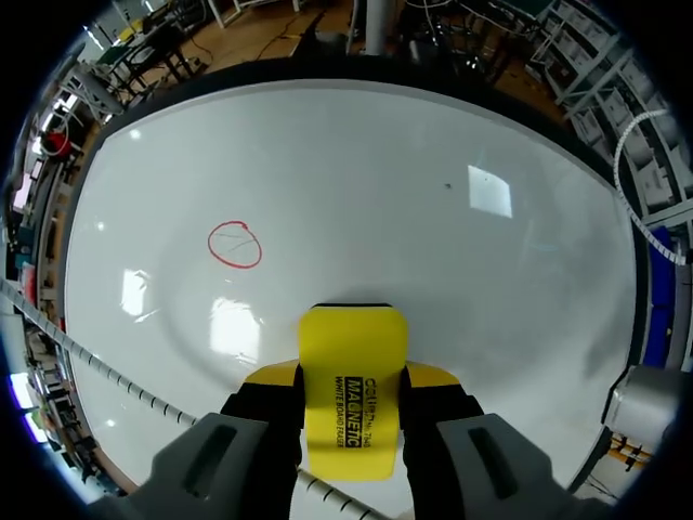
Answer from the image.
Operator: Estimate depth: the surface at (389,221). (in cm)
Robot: 13 cm
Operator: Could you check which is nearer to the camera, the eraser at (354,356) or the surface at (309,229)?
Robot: the eraser at (354,356)
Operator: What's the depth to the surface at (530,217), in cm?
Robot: 13 cm
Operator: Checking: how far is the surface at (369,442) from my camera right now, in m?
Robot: 0.09 m
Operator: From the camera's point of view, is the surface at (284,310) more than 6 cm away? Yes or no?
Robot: yes
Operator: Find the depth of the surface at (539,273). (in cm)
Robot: 13 cm
